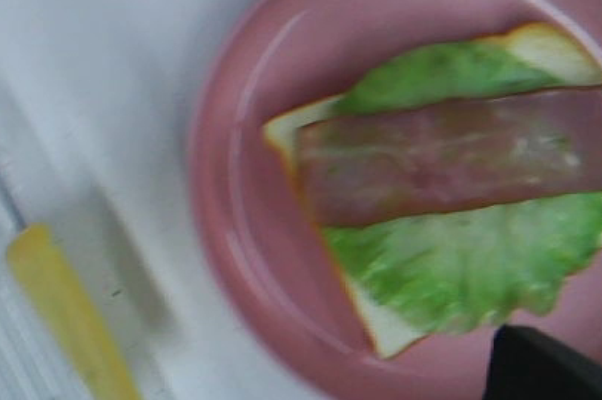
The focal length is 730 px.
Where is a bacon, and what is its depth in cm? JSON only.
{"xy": [458, 154], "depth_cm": 28.5}
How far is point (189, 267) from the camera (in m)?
0.329
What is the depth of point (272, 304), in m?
0.313
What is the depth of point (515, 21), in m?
0.309
